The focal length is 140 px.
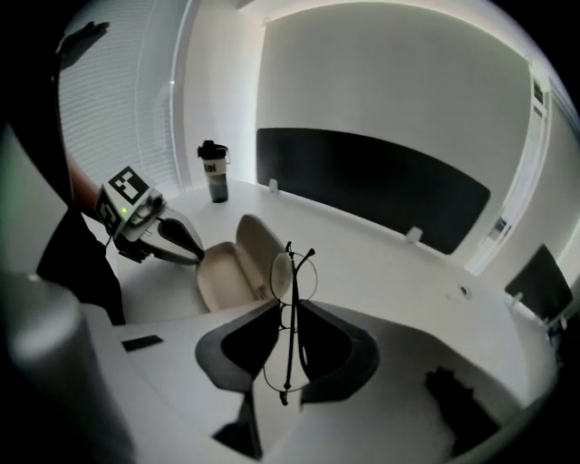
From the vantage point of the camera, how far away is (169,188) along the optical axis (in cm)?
46.9

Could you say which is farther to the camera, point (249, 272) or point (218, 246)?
point (218, 246)

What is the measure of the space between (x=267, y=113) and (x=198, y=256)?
726 mm

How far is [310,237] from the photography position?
1.130 ft

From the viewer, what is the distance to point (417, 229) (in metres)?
0.319

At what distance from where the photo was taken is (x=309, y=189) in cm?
46.7

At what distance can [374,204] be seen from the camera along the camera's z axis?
37.2 centimetres

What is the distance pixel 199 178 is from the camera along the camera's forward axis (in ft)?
1.875

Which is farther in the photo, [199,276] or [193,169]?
[193,169]

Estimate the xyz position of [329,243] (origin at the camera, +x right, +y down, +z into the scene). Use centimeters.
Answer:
(9.4, 3.3, 33.4)

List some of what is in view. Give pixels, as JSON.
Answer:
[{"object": "thin wire-framed glasses", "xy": [294, 275]}]

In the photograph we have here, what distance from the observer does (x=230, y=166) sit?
0.682m

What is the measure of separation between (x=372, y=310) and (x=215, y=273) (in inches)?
11.12

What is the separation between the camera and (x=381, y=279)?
0.822 ft

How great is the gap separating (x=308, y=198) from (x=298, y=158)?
0.472ft

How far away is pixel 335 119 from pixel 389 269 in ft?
1.821

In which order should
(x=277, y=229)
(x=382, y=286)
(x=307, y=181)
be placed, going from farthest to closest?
(x=307, y=181) > (x=277, y=229) > (x=382, y=286)

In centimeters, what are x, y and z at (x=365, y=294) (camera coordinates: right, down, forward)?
(13.7, 11.9, 22.2)
